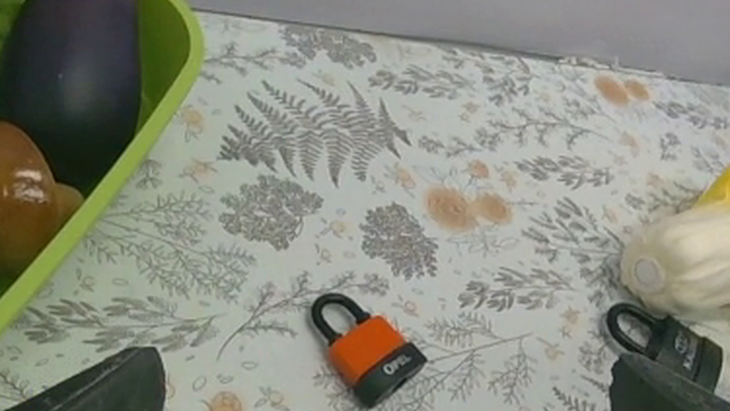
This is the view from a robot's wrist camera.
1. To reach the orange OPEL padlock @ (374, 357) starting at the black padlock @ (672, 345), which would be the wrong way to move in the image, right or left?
right
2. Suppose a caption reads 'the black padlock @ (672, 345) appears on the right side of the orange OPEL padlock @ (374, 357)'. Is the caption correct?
yes
